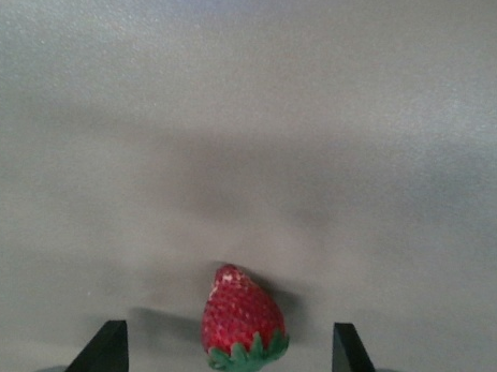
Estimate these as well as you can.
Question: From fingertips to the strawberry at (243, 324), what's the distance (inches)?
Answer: about 1.1 in

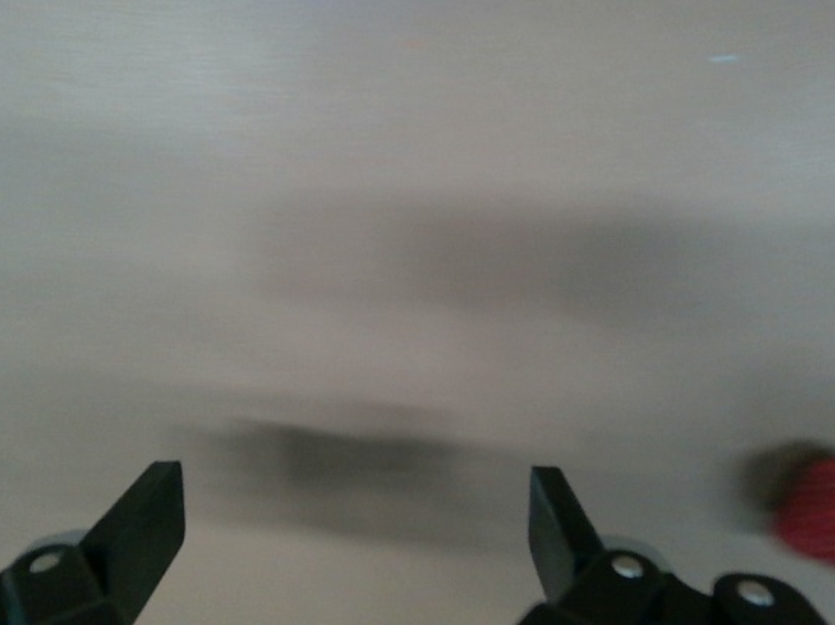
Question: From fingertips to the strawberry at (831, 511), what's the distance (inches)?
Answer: about 5.2 in

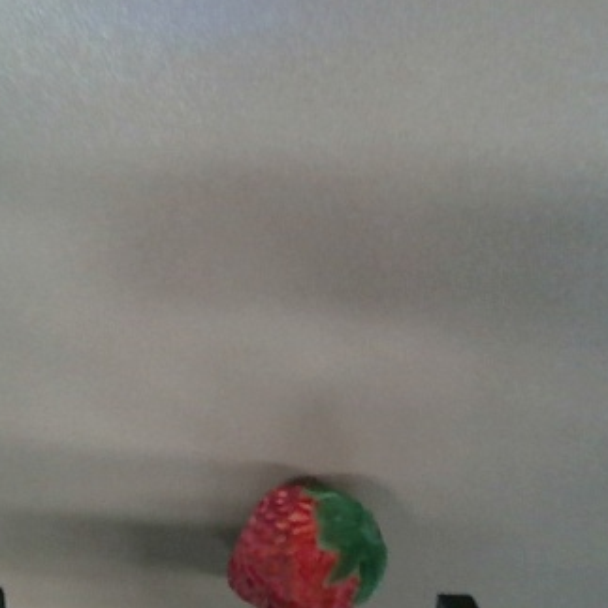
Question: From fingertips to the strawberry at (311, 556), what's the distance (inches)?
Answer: about 0.9 in

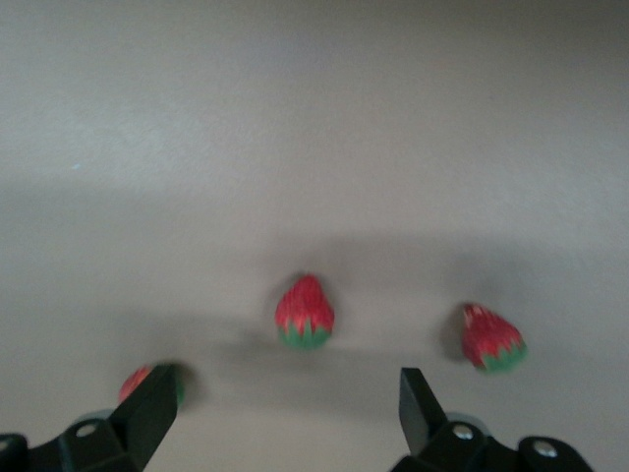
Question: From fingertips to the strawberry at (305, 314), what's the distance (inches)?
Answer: about 1.4 in

